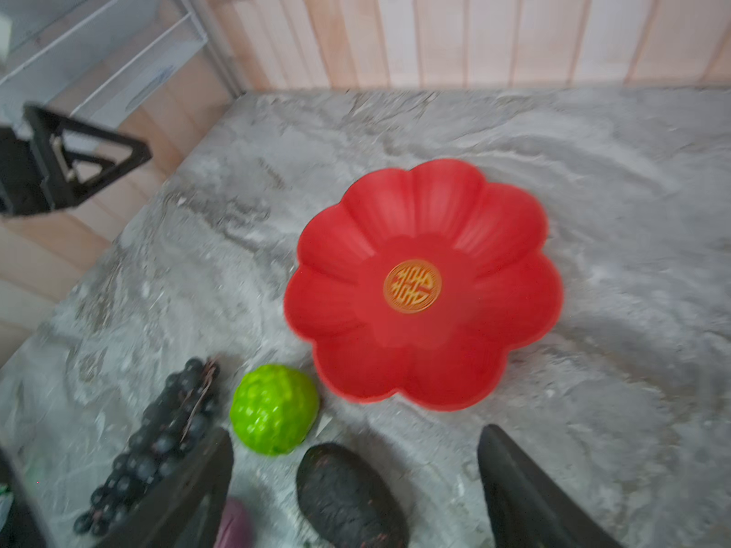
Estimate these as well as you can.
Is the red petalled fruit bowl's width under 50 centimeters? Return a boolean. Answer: True
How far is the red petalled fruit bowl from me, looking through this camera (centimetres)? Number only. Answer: 32.5
